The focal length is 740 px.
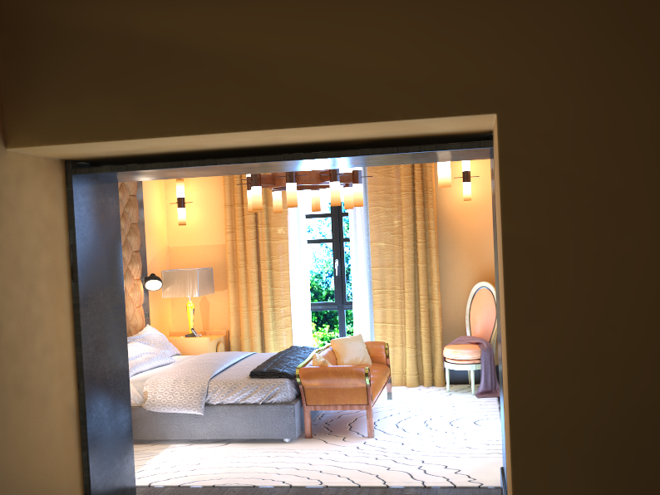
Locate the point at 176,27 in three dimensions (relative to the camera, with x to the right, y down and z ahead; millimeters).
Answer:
(-753, -1081, 3692)

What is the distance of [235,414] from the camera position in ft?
20.0

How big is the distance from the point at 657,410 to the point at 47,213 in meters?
3.34

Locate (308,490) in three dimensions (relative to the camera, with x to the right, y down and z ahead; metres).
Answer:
(-0.14, 1.62, 4.88)

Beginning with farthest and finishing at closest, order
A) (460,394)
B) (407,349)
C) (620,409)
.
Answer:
(407,349)
(460,394)
(620,409)

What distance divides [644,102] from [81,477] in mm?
3698

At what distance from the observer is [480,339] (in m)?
7.67

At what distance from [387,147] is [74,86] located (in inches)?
64.9

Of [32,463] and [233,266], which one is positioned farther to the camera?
[233,266]

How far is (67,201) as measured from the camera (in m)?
4.41

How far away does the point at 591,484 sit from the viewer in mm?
3346

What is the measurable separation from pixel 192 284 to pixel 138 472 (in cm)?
284

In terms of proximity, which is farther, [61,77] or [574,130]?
[61,77]

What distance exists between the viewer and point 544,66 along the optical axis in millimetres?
3364

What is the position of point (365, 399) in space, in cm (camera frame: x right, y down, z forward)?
(29, 126, 607)

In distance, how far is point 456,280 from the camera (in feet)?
26.9

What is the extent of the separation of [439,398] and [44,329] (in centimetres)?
441

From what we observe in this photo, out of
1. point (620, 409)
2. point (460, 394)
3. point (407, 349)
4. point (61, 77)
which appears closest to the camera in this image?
point (620, 409)

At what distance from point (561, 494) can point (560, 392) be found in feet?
1.58

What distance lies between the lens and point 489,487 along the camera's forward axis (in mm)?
4712

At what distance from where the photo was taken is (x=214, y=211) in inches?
343

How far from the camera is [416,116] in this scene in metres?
3.48

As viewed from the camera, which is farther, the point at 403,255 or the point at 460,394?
the point at 403,255
